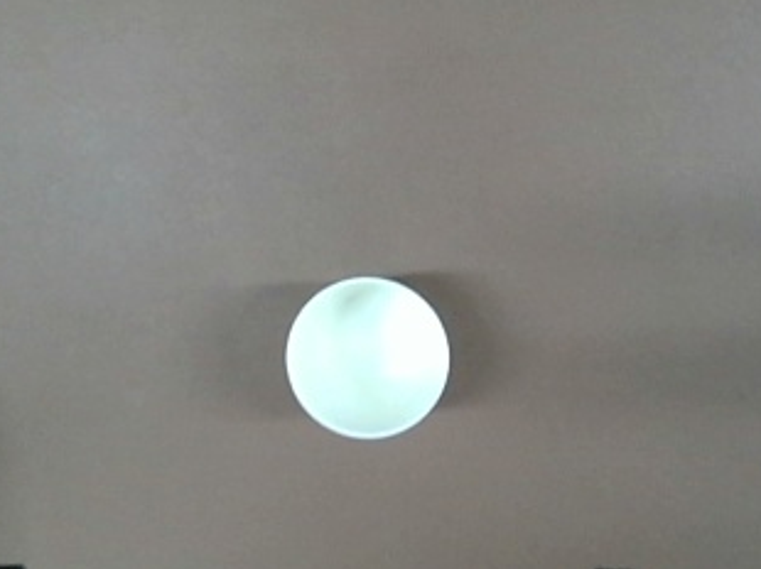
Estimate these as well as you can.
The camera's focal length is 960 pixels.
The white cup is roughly 7.9 centimetres across.
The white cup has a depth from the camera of 48.5 centimetres.
